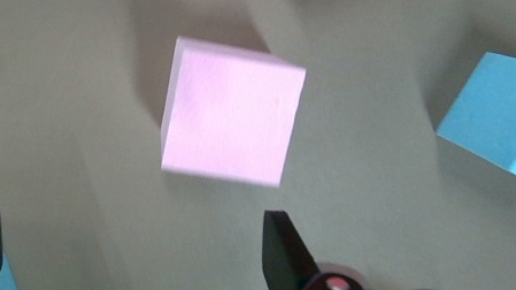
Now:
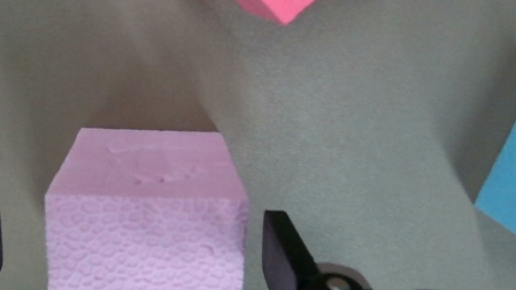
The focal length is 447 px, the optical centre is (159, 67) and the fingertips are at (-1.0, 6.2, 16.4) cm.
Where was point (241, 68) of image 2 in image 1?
[292, 11]
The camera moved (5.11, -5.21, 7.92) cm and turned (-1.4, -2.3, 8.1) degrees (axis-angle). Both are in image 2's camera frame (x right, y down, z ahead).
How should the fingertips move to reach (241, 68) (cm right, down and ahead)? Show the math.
Same point in image 1: (292, 11)
Lens distortion: small
With the camera's turn undone = (292, 11) rotated by (1.4, 2.3, -8.1) degrees = (302, -21)
Disparity in y = -21 − 68 = -89 px
Pixels from centre = -21 − 67 = -88 px
Depth = (focal length × move down − pixels from centre × move ahead) / disparity = (447 × (-5.21) − (-88) × 7.92) / (-89) = (-2328.87 − (-696.96)) / (-89) = -1631.91 / (-89) = 18.3 cm
Right of the camera = (x − centre x) × depth / focal length = (241 − 159) × 18.3 / 447 = 3.4 cm
Down from the camera = (y − centre y) × depth / focal length = (68 − 67) × 18.3 / 447 = 0.0 cm
Offset = (right, down, depth) − fingertips = (3.4, 0.0, 18.3) − (-1.0, 6.2, 16.4) = (4.4, -6.2, 1.9) cm
Between the fingers? no
